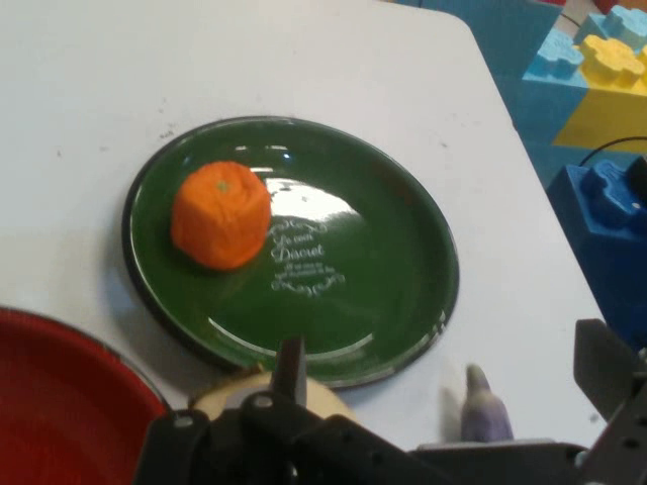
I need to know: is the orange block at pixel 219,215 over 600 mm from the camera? No.
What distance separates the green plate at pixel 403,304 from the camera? 428 mm.
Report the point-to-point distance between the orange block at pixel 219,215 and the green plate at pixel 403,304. 144 mm.
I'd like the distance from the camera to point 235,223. 382 mm.
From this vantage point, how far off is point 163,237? 405 mm.
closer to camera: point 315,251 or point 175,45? Point 315,251.
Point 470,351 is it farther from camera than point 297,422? Yes.
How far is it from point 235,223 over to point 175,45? 245 mm.
